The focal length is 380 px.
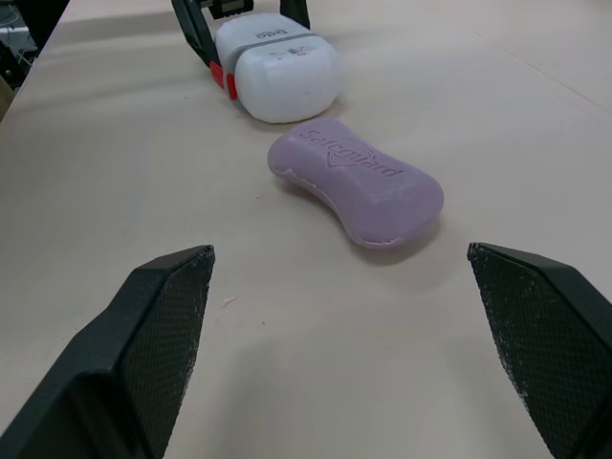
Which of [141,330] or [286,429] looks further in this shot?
[286,429]

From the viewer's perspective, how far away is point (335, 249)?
0.531 feet

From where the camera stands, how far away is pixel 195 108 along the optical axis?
0.860ft

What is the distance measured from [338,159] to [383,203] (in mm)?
33

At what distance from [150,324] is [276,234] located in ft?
0.354

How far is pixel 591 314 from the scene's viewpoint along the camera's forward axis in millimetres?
62

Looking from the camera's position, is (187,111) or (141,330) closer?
(141,330)

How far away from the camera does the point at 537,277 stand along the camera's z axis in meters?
0.073

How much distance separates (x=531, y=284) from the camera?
0.246 ft

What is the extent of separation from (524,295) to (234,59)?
0.699 ft

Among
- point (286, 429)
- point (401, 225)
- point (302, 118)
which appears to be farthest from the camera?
point (302, 118)

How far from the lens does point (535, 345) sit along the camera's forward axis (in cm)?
7.4

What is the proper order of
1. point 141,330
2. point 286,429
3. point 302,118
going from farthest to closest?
point 302,118 > point 286,429 > point 141,330

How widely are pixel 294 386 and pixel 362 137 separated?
5.91 inches

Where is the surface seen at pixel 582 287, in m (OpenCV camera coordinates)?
(0.051, 0.010, 0.068)

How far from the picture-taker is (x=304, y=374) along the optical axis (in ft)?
0.386

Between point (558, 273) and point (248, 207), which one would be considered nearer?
point (558, 273)

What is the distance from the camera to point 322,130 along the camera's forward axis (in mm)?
186

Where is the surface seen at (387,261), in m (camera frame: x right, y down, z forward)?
(0.033, 0.013, 0.154)

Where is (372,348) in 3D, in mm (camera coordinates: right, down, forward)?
(21, 40, 125)

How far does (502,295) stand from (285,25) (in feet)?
0.764

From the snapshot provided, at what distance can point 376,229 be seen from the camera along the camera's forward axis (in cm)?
14.6
